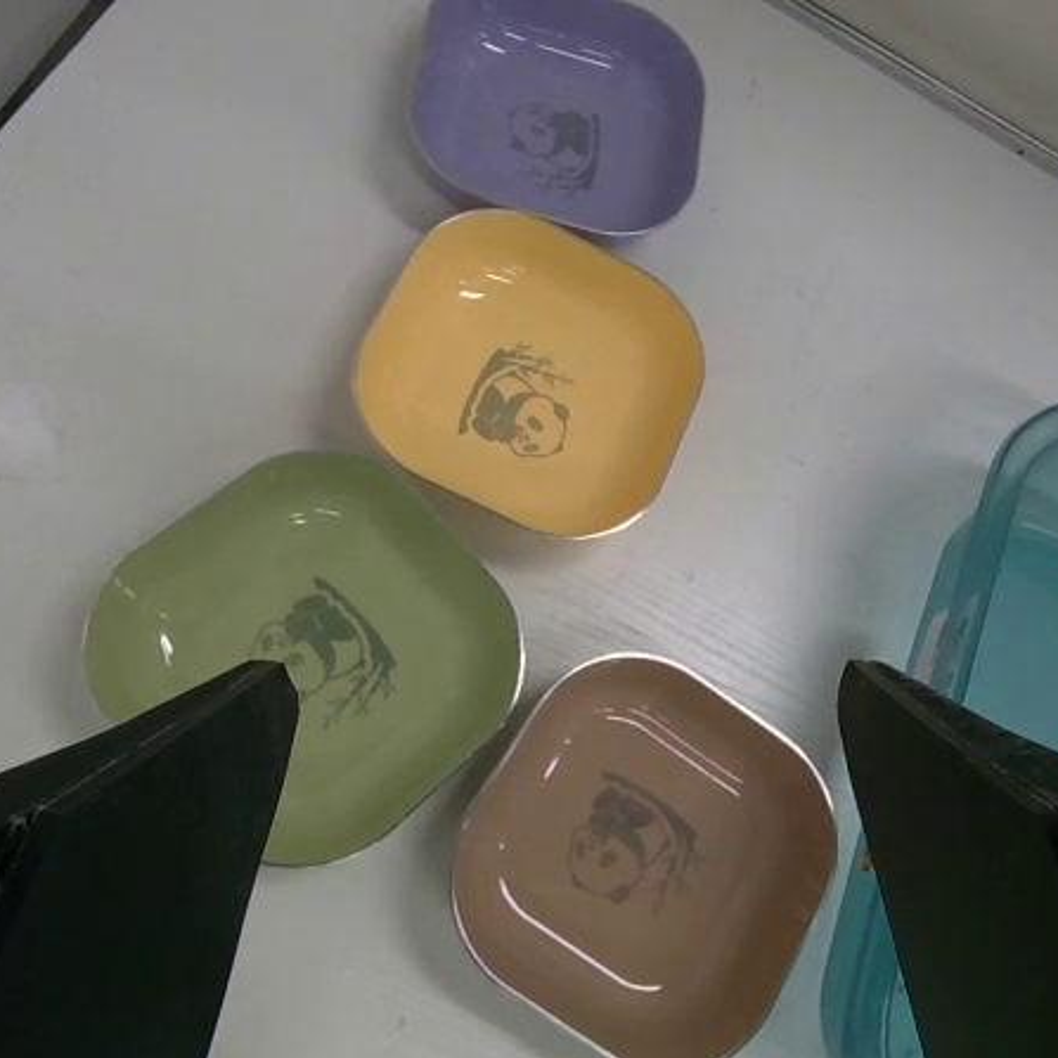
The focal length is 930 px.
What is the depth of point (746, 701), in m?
0.426
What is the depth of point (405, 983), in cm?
35.8
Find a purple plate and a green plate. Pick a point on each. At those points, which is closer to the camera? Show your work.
Purple plate: pixel (557, 107), depth ≈ 48.0 cm
Green plate: pixel (315, 566), depth ≈ 38.7 cm
Compare the depths: 38.7 < 48.0
Closer to the camera: green plate
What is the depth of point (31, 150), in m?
0.406
